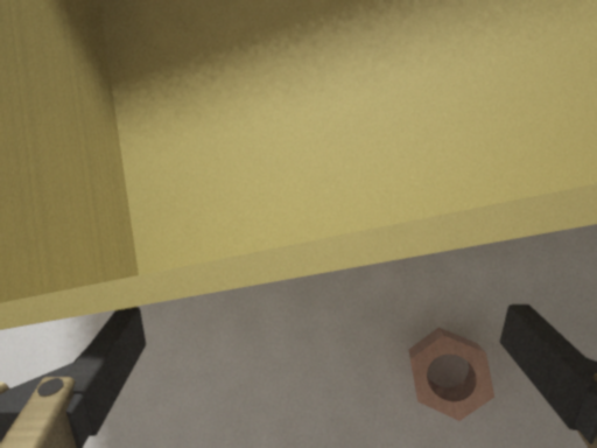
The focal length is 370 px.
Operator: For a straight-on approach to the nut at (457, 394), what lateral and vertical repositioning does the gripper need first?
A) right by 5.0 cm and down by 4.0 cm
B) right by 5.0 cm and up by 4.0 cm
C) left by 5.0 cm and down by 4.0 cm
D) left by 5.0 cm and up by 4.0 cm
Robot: A
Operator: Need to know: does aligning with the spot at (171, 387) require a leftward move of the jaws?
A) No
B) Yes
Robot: B
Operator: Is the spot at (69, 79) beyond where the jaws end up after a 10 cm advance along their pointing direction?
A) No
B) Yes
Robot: A
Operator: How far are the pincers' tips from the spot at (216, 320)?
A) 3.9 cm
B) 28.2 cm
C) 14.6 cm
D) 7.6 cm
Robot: D
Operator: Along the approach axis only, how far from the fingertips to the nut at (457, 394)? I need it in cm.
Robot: 1.2 cm
